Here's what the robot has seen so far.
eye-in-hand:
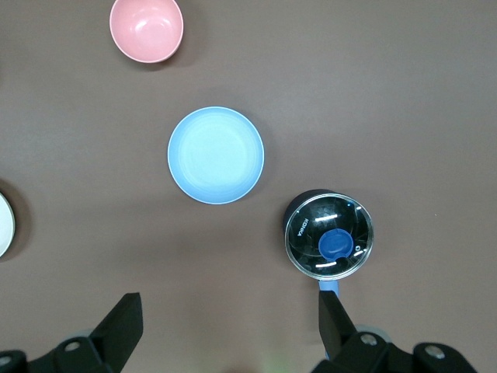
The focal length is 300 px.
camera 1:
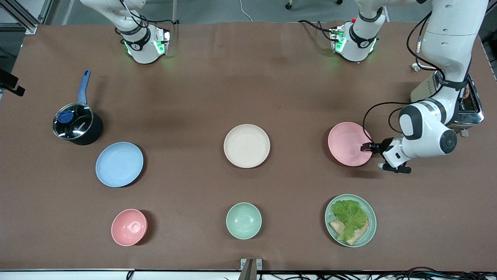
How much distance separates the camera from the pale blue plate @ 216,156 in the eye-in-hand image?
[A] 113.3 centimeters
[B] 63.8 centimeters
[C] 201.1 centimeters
[B]
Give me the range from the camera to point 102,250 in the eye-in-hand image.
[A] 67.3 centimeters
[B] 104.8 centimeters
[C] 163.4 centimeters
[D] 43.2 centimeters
[A]
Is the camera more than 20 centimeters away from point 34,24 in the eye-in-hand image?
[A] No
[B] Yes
[B]
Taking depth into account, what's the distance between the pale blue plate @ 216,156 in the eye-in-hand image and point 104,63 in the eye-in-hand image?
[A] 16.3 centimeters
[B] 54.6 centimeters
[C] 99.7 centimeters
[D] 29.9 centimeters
[D]
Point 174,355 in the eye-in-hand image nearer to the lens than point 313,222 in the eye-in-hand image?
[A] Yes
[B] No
[B]
